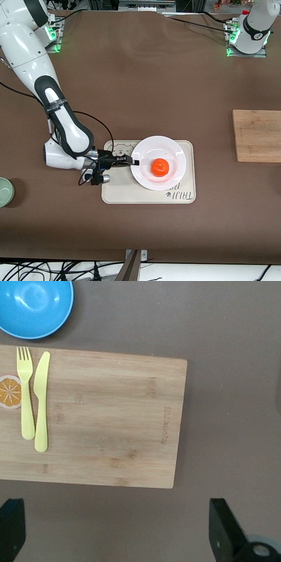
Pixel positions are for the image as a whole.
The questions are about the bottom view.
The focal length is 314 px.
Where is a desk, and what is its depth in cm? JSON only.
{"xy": [200, 287], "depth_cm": 52.5}
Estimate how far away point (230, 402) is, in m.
0.56
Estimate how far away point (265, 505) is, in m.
0.61
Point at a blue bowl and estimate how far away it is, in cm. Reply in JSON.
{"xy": [28, 291], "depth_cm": 49.8}
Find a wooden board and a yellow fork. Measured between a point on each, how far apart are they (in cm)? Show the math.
Wooden board: at (103, 420), depth ≈ 54.5 cm
Yellow fork: at (26, 392), depth ≈ 52.1 cm
Gap across the image ≈ 13.6 cm
Depth gap = 54.5 - 52.1 = 2.4 cm
Total distance = sqrt(gap across the image^2 + depth gap^2) = sqrt(13.6^2 + 2.4^2) = 13.8 cm
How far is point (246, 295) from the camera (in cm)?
53.2
